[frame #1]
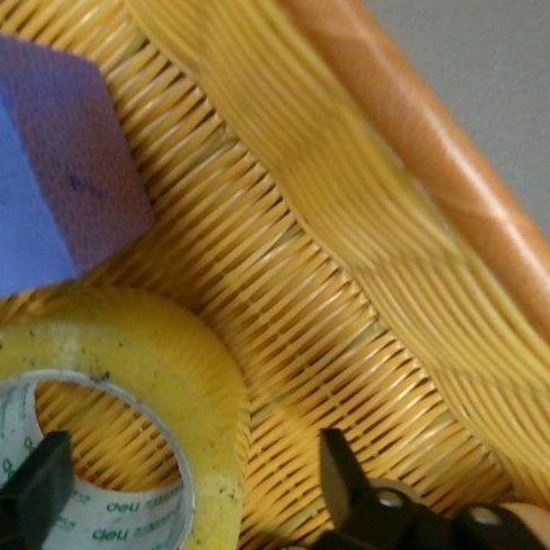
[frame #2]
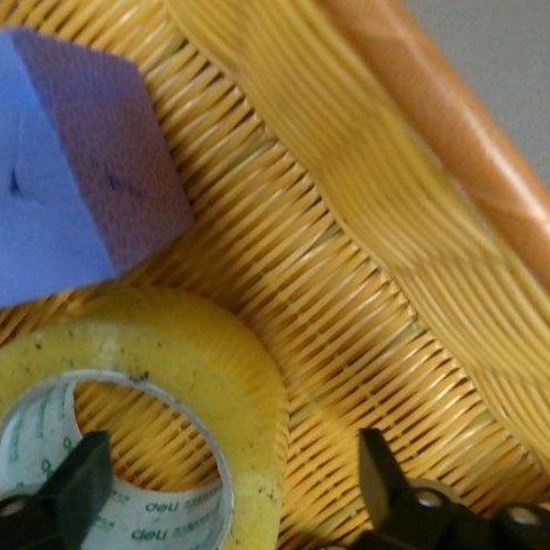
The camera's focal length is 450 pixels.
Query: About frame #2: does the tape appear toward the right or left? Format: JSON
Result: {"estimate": "left"}
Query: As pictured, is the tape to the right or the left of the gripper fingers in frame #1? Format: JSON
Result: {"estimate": "left"}
